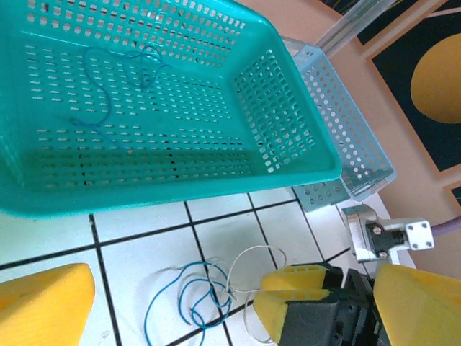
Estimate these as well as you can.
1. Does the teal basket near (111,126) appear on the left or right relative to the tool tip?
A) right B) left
B) left
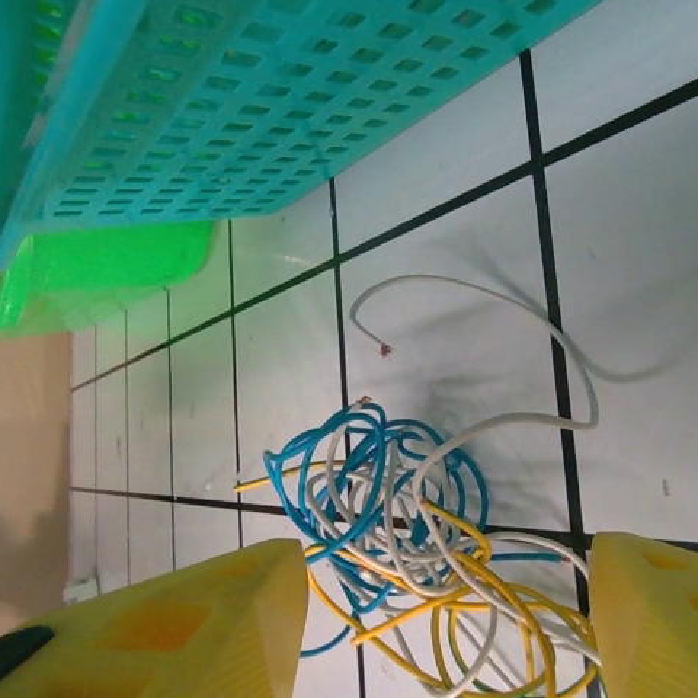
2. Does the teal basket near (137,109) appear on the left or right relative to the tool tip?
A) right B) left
B) left
